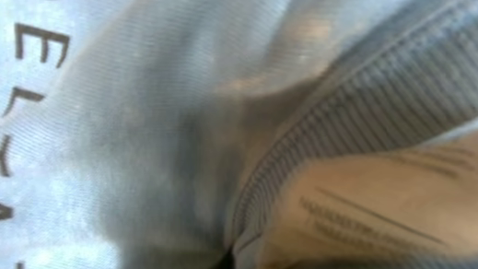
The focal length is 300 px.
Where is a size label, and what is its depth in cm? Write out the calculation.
Position in the image: (423, 200)
Opposite edges: (381, 153), (398, 259)
Size in the image = √((398 − 381)² + (259 − 153)²) = 107 px
Physical size ≈ 2.4 cm
Depth = focal length × physical size ÷ size in the image = 300 × 2.4 ÷ 107 = 6.7 cm
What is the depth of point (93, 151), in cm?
7.8
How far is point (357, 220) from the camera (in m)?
0.067
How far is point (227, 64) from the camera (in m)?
0.076
